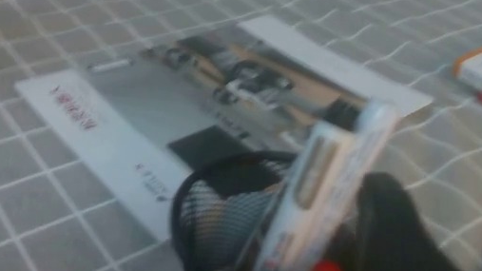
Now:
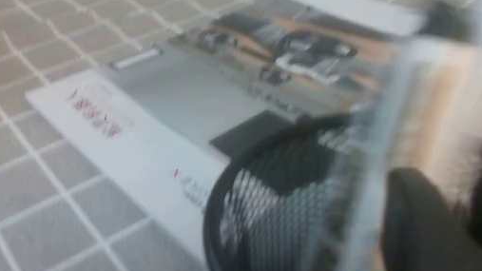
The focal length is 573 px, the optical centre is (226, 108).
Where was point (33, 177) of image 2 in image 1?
[21, 155]
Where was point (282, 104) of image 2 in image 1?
[228, 121]
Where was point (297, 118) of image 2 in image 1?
[238, 135]
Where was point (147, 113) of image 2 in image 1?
[118, 114]
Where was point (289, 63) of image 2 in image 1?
[238, 87]
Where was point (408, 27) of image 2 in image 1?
[335, 71]
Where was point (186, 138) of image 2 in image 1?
[149, 139]
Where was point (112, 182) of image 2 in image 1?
[87, 166]
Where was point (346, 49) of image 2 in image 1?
[285, 83]
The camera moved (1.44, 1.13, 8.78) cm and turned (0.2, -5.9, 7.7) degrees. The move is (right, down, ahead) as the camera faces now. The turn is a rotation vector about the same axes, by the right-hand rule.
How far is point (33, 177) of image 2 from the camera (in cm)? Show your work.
In image 1: (21, 155)
Lens distortion: small
Corrected for the turn = (21, 155) rotated by (-0.2, 5.9, -7.7) degrees = (93, 178)
Parallax in x = 93 - 33 = 60 px
Pixels from centre = 93 - 226 = -133 px
Depth = (focal length × move right - pixels from centre × move ahead) / parallax = (573 × 1.44 - (-133) × 8.78) / 60 = (825.12 - (-1167.74)) / 60 = 1992.86 / 60 = 33.2 cm
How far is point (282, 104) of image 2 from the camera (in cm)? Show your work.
In image 1: (228, 121)
Lens distortion: small
Corrected for the turn = (228, 121) rotated by (-0.2, 5.9, -7.7) degrees = (289, 119)
Parallax in y = 119 - 104 = 15 px
Pixels from centre = 119 - 108 = 11 px
Depth = (focal length × move down - pixels from centre × move ahead) / parallax = (573 × 1.13 - 11 × 8.78) / 15 = (647.49 - 96.58) / 15 = 550.91 / 15 = 36.7 cm
